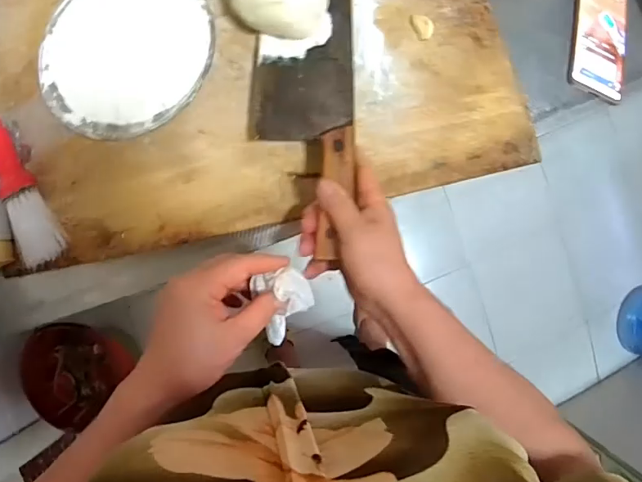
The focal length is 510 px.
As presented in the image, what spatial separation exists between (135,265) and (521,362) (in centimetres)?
117.1

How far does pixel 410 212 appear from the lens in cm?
129.9

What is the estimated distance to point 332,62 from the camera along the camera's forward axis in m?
0.471

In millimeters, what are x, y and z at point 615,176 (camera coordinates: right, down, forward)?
(912, -170, 1344)

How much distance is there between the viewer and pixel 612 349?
4.582ft

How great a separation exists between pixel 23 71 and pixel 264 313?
0.396 m

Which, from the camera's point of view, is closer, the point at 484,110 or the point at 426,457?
the point at 426,457

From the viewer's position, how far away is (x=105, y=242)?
1.579 ft

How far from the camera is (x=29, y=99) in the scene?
48.0 cm

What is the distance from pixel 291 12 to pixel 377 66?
10.7cm

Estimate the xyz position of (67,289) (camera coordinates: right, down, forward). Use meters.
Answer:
(-0.280, 0.059, 0.513)

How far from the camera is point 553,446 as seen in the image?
0.320 meters

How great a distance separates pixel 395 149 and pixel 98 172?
306 mm

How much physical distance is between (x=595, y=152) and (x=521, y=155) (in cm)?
103.1

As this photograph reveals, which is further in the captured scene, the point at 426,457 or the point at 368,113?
the point at 368,113

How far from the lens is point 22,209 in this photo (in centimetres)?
44.3

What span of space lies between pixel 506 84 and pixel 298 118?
0.779 feet

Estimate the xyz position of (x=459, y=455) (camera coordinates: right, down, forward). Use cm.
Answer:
(7.8, 11.4, 24.7)

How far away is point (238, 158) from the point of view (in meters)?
0.486

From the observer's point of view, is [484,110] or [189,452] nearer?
[189,452]

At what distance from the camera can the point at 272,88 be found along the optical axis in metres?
0.460
